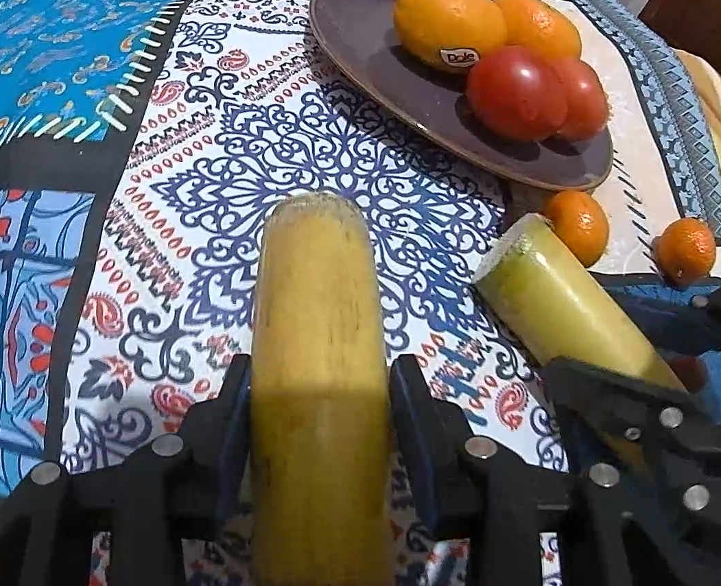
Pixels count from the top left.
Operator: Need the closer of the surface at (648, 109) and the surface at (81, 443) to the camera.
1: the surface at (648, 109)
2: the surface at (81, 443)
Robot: 2
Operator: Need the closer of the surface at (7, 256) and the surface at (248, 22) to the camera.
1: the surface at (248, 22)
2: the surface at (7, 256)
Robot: 2
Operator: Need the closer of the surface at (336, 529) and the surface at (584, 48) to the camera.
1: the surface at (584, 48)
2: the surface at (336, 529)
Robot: 2
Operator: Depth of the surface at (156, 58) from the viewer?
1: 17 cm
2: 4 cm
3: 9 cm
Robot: 1
